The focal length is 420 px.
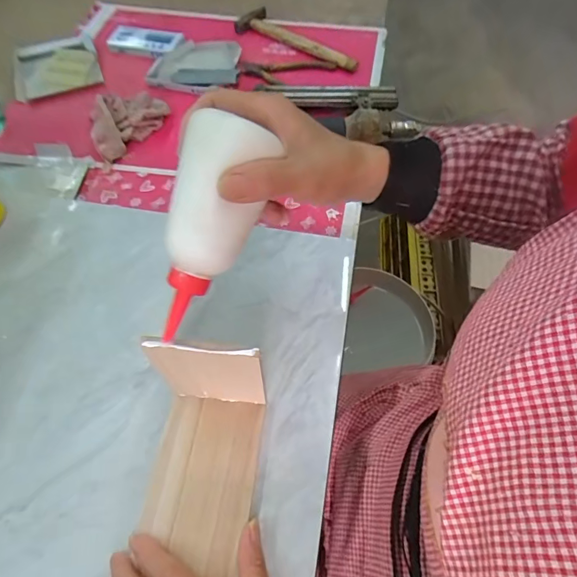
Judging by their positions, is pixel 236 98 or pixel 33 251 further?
pixel 33 251

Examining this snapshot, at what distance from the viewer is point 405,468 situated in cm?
35.7

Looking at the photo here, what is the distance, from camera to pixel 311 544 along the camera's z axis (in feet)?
1.09

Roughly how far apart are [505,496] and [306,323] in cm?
27.3

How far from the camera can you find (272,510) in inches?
13.68

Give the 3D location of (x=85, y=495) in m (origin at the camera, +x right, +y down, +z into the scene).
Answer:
(-0.172, 0.176, 0.352)

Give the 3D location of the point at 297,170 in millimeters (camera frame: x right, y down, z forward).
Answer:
(6, -74, 263)

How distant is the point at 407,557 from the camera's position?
0.32 m

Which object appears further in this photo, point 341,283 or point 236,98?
point 341,283

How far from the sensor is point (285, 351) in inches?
16.55

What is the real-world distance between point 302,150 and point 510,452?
20.4cm

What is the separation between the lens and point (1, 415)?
15.02 inches

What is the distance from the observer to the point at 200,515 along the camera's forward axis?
337 mm

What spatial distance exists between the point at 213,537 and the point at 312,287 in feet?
0.82

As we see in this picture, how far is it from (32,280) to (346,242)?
1.174 feet

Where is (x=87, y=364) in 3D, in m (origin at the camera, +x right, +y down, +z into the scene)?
(-0.200, 0.076, 0.412)

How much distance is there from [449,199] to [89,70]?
702mm

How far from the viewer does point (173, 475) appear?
0.35m

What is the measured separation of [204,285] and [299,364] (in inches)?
6.51

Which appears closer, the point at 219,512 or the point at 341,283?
the point at 219,512

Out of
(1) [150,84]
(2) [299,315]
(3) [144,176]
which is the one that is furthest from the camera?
(1) [150,84]

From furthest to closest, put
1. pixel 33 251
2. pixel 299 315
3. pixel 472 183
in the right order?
pixel 33 251 → pixel 299 315 → pixel 472 183

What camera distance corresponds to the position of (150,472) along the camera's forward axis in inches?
14.21
